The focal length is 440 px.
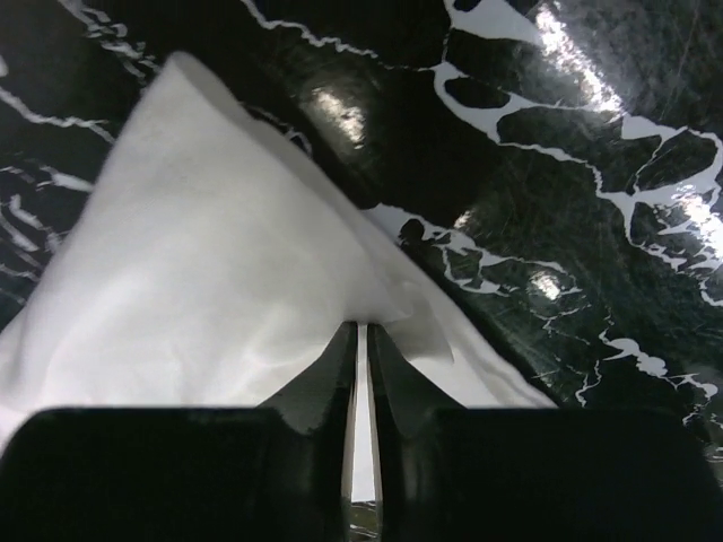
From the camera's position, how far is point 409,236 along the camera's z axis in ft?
0.432

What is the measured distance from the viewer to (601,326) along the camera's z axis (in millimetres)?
146

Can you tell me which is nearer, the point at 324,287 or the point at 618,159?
the point at 618,159

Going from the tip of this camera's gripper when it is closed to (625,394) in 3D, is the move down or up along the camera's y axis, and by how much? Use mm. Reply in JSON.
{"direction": "down", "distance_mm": 27}

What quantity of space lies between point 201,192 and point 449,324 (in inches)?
3.64

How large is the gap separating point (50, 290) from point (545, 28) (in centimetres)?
18.1

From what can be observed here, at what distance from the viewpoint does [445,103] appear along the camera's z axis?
0.101 m

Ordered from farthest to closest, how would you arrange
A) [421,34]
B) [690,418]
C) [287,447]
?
[690,418]
[421,34]
[287,447]

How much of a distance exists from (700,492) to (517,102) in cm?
8.8

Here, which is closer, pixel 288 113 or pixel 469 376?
pixel 288 113

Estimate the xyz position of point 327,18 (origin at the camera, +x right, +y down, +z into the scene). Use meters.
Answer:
(-0.008, -0.054, 0.093)

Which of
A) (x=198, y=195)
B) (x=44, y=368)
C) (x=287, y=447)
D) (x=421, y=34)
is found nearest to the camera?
(x=287, y=447)

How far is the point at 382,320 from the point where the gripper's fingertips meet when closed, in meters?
0.009

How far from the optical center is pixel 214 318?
0.538ft

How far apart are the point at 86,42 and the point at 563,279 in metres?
0.142

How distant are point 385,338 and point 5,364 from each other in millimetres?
187

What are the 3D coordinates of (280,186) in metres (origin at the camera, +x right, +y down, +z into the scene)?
(-0.024, -0.025, 0.126)

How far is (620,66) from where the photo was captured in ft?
0.296

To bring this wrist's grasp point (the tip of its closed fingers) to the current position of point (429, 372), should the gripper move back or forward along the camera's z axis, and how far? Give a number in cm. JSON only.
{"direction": "forward", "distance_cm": 2.2}

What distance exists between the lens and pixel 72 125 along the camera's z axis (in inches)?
4.81

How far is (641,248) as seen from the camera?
0.399ft

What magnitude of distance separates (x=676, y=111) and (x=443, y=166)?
0.169 feet

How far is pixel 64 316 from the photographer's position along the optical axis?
0.174m

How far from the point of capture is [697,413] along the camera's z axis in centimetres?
17.3

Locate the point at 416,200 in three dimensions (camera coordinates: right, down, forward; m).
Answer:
(0.014, -0.021, 0.122)

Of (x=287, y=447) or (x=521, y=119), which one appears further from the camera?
(x=521, y=119)

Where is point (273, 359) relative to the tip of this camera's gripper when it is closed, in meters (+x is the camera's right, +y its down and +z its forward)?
(-0.034, 0.014, 0.025)
